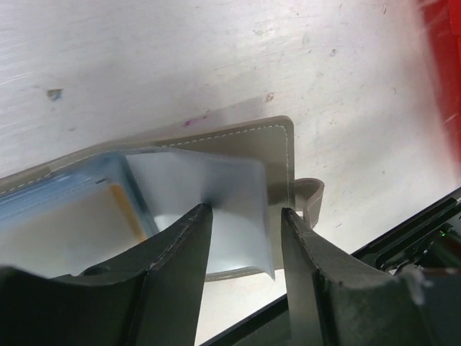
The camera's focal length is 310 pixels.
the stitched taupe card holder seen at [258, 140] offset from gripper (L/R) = right: 6 millimeters
